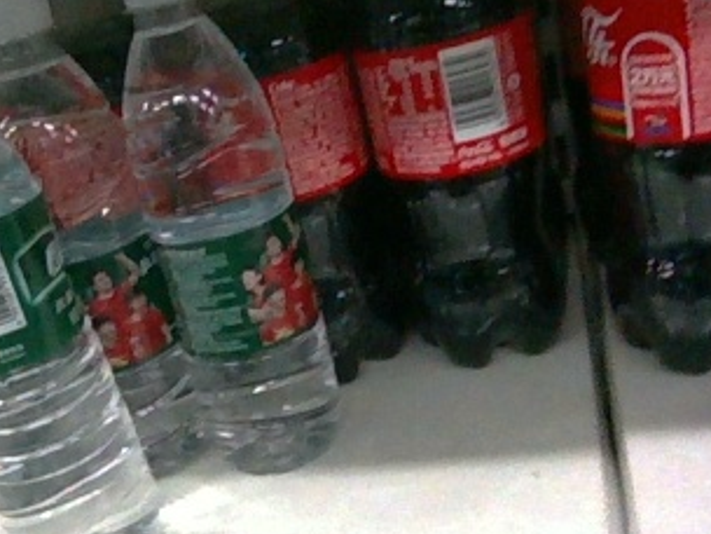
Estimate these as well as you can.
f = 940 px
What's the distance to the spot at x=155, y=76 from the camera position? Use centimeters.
35.5 centimeters
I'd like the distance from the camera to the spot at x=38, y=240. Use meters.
0.314 meters
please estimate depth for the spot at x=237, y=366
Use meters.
0.385 meters
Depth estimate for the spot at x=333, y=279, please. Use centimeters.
43.6 centimeters
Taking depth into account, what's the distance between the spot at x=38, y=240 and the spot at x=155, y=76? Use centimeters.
8.2 centimeters
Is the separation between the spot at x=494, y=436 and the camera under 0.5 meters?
Yes
